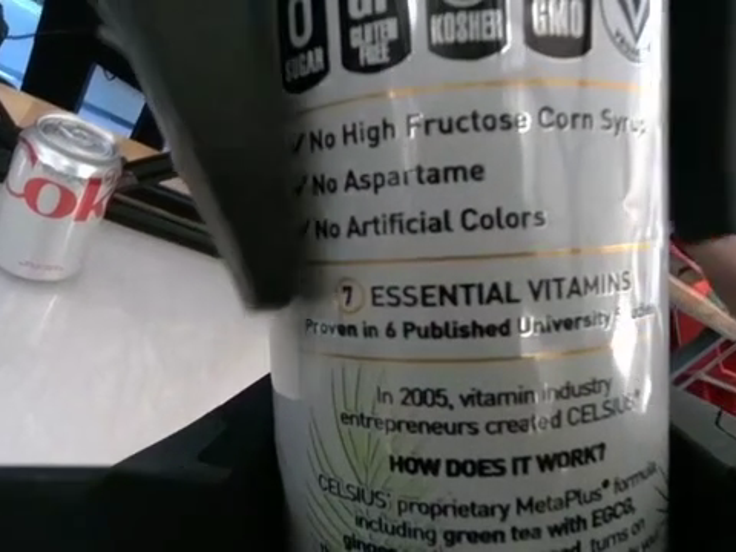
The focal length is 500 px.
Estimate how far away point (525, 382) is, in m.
0.053
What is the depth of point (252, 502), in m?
0.061
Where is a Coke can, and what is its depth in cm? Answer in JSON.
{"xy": [51, 197], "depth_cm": 34.3}
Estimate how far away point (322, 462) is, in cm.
6.1
